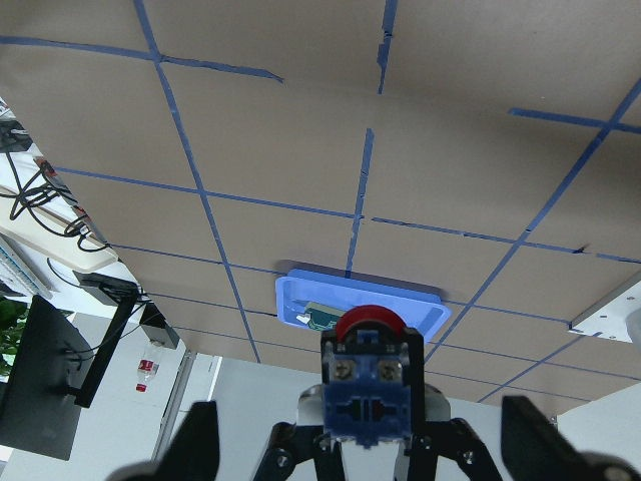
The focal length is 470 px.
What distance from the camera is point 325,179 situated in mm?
623

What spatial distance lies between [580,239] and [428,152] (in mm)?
266

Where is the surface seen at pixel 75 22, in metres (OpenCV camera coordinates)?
(-0.252, -0.225, 0.476)

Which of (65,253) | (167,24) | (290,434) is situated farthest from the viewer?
(65,253)

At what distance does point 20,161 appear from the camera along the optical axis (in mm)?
827

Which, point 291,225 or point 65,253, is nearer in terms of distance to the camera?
point 291,225

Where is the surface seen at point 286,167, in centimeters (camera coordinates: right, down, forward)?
(-4.5, -9.8, 61.5)

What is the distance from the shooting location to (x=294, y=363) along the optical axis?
1.436m

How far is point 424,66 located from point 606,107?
0.595ft

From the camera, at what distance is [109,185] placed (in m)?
0.740

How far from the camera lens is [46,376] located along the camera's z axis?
3.700 feet

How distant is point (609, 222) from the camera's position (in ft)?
1.942

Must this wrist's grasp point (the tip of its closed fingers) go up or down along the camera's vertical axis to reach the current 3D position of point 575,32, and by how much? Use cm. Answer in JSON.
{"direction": "up", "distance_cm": 23.5}

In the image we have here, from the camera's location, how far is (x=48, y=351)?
1131 millimetres

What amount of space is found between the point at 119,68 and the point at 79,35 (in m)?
0.049

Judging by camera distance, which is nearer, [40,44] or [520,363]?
[40,44]

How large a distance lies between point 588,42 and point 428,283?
19.32 inches

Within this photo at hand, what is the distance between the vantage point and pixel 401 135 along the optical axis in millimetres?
529

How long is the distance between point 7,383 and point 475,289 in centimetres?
98.3

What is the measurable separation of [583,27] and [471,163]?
18.8 cm

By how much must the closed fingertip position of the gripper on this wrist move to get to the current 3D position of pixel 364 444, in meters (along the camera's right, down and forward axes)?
(0.005, 0.026, 0.031)

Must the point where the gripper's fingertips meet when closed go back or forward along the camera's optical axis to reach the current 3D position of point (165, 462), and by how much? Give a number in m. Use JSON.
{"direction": "back", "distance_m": 0.048}

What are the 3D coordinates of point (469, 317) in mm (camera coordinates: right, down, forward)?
(290, 147, 912)

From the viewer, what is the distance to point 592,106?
1.477 feet

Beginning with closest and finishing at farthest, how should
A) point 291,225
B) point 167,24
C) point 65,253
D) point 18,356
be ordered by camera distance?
point 167,24 < point 291,225 < point 18,356 < point 65,253

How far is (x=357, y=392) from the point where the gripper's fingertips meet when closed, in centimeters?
3.4
